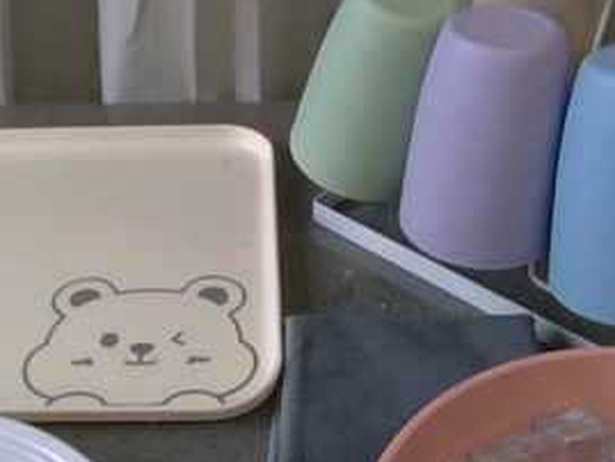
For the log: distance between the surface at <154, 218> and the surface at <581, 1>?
roughly 27.0 centimeters
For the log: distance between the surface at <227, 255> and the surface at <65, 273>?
roughly 9.2 centimeters
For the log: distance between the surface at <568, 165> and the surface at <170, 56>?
roughly 35.9 centimeters
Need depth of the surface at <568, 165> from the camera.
roughly 39.2 centimeters
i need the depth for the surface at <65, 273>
roughly 50.6 centimeters
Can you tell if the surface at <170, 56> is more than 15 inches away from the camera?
yes
